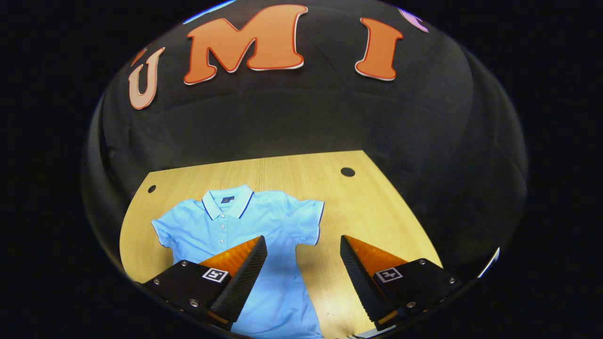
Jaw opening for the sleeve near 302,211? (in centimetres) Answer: 8.6 cm.
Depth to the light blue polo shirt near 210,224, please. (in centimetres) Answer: 33.2 cm.
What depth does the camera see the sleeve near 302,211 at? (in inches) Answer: 14.9 in.
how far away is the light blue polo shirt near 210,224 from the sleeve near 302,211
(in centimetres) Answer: 25.5 cm.
